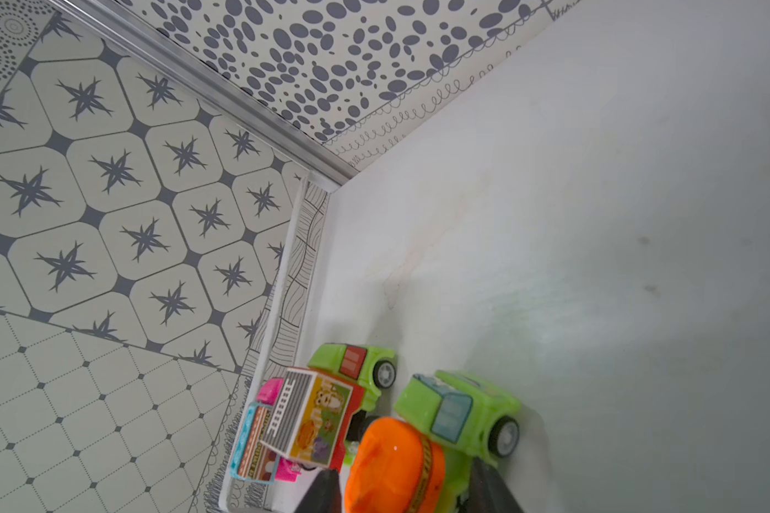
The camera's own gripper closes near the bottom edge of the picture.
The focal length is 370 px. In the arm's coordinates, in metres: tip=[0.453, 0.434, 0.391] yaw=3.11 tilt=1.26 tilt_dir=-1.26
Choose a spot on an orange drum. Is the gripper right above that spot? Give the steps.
Orange drum: at (396, 478)
Spot straight below the gripper: (402, 486)
Offset right in the image ≈ -0.001 m
Offset up in the image ≈ 0.002 m
Image right, in the arm's axes = (cos(yaw), sin(yaw)) = (cos(3.11), sin(3.11)) = (-1.000, 0.032)
Image up, in the arm's axes = (-sin(yaw), cos(yaw)) = (-0.032, -1.000)
Move = offset right · image right + offset up · image up = -0.001 · (-1.000, 0.032) + 0.002 · (-0.032, -1.000) = (0.001, -0.002) m
Goal = tip + move = (0.453, 0.434) + (0.001, -0.002) = (0.454, 0.432) m
Length of the move = √(0.001² + (-0.002)²) = 0.002 m
Lined up (within 0.02 m)? 0.002 < 0.02, so yes
